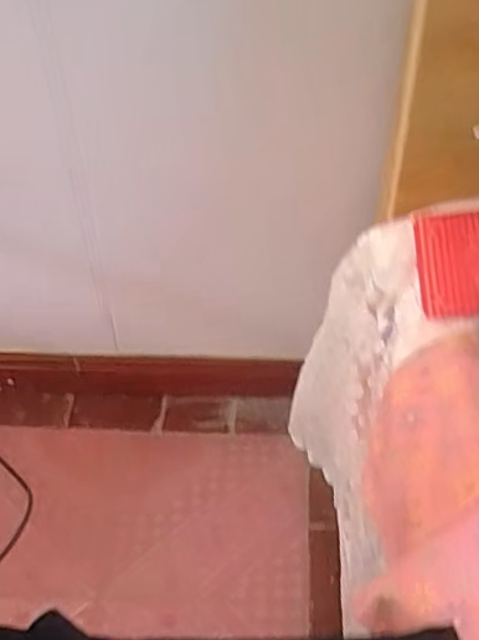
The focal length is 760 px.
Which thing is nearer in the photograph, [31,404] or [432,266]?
[432,266]

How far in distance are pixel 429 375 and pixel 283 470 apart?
0.52m

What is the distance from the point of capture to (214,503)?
3.854 feet

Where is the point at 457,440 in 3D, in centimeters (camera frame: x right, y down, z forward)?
(19.5, 10.8, 65.8)

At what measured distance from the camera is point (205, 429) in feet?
4.15

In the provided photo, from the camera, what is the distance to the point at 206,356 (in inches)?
50.24

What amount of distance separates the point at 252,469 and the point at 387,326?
0.47 metres

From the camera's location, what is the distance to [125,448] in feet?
4.06

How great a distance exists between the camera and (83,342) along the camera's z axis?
1.27 m

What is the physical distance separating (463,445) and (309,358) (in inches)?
14.45

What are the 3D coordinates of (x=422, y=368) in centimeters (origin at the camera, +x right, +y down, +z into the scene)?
(17.5, 4.8, 71.6)

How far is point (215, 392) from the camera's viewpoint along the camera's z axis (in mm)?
1291

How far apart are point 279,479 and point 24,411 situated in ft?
1.48

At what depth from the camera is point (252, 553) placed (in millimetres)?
1105

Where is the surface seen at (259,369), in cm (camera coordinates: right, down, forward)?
(3.5, 8.7, 126.2)

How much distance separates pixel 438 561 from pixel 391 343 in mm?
258

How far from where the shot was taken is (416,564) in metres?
0.59

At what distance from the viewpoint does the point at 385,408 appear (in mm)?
746

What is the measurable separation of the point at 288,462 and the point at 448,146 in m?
0.59
